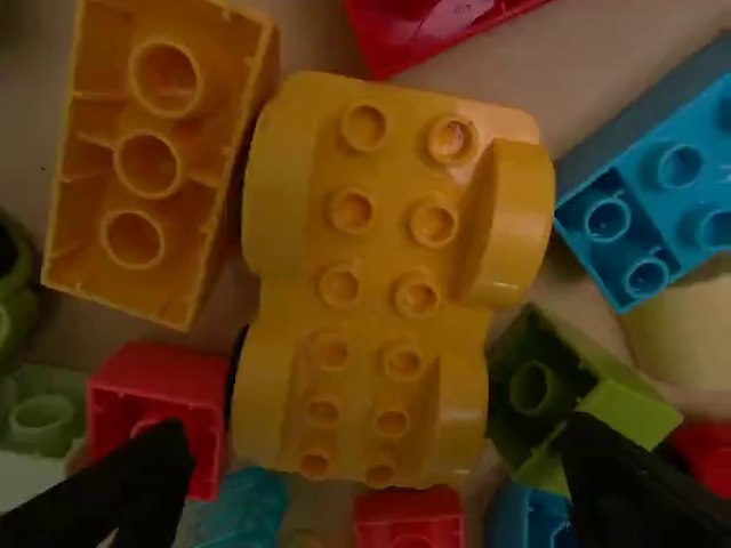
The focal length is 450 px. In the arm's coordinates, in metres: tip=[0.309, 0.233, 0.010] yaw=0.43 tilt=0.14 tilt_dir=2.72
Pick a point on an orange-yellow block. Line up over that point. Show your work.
Orange-yellow block: at (147, 159)
Spot straight below the gripper: (379, 426)
Offset right in the image ≈ -0.048 m
Offset up in the image ≈ 0.057 m
Image right, in the arm's axes = (cos(yaw), sin(yaw)) = (cos(0.43), sin(0.43)) = (0.909, 0.417)
Image up, in the arm's axes = (-sin(yaw), cos(yaw)) = (-0.417, 0.909)
Move = offset right * image right + offset up * image up = -0.048 * (0.909, 0.417) + 0.057 * (-0.417, 0.909) = (-0.067, 0.032) m
New position = tip + move = (0.309, 0.233) + (-0.067, 0.032) = (0.242, 0.265) m
Length of the move = sqrt((-0.067)^2 + 0.032^2) = 0.074 m
Lined up before the move (within 0.02 m)? 0.074 >= 0.02, so no
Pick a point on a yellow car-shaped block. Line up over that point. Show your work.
Yellow car-shaped block: at (372, 274)
Spot straight below the gripper: (379, 426)
Offset right in the image ≈ -0.002 m
Offset up in the image ≈ 0.034 m
Image right, in the arm's axes = (cos(yaw), sin(yaw)) = (cos(0.43), sin(0.43)) = (0.909, 0.417)
Image up, in the arm's axes = (-sin(yaw), cos(yaw)) = (-0.417, 0.909)
Move = offset right * image right + offset up * image up = -0.002 * (0.909, 0.417) + 0.034 * (-0.417, 0.909) = (-0.016, 0.030) m
New position = tip + move = (0.309, 0.233) + (-0.016, 0.030) = (0.293, 0.263) m
Length of the move = sqrt((-0.016)^2 + 0.030^2) = 0.034 m
Lined up before the move (within 0.02 m)? 0.034 >= 0.02, so no
